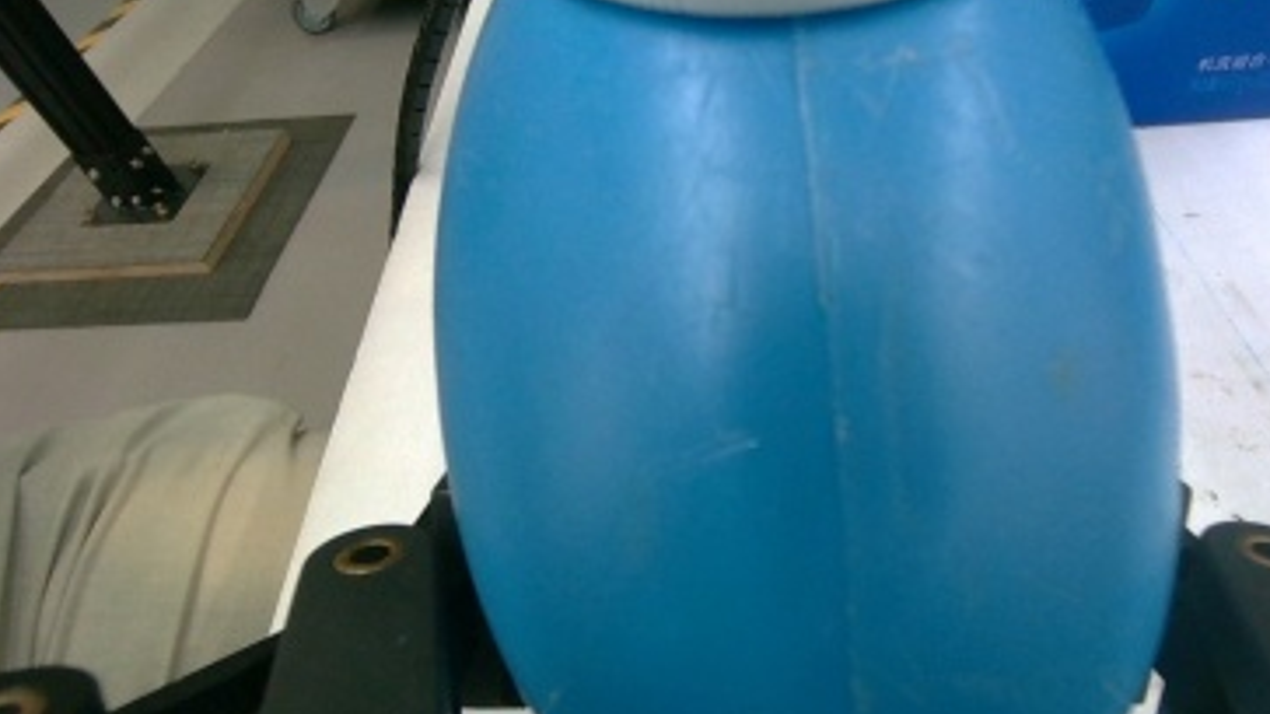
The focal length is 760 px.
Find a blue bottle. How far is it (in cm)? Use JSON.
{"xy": [806, 379], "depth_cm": 5.5}
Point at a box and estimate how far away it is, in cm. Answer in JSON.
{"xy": [1229, 29], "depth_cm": 28.5}
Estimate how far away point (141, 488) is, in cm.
37.1
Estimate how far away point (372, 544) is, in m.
0.077
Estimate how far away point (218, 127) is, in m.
1.568
